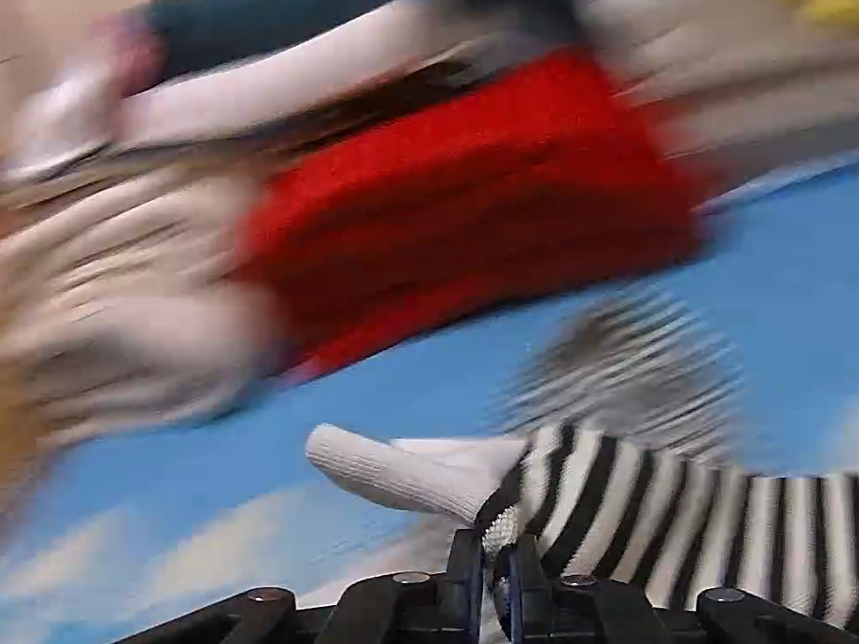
- For a 34 cm opening, is the red blanket narrow enough?
[A] Yes
[B] No
- [A] Yes
- From the camera, how far is the red blanket?
[A] 68.8 cm
[B] 99.0 cm
[C] 47.8 cm
[D] 33.2 cm
- [A] 68.8 cm
